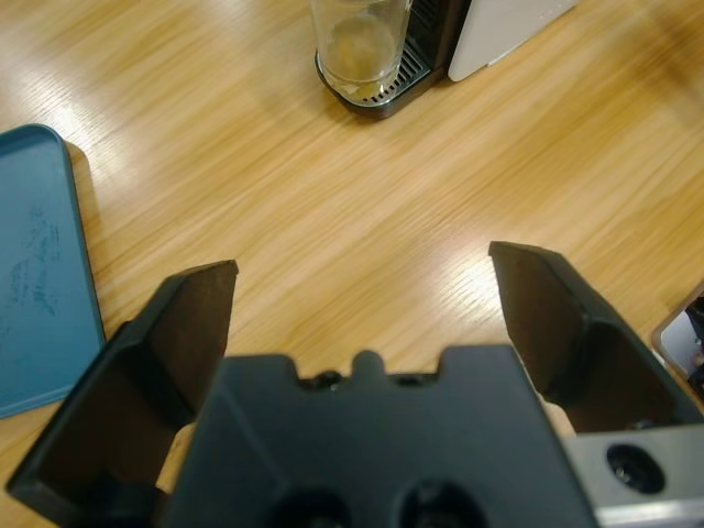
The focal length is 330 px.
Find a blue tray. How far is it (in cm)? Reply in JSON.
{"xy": [40, 276], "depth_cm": 26.5}
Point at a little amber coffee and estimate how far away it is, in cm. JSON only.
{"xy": [354, 46], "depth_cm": 22.0}
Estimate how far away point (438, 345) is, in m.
0.263
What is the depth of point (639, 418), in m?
0.063
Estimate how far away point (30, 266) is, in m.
0.266
